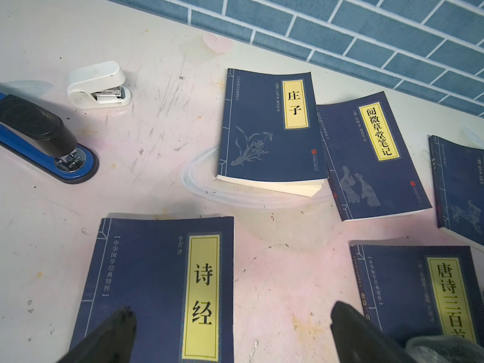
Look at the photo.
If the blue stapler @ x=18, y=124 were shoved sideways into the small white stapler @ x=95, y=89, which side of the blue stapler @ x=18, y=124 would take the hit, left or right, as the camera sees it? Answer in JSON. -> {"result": "right"}
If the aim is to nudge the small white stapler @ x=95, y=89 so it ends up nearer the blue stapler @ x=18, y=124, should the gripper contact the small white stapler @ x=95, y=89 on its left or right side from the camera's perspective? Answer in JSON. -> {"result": "right"}
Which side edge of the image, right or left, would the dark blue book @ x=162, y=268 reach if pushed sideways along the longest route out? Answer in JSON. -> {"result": "right"}
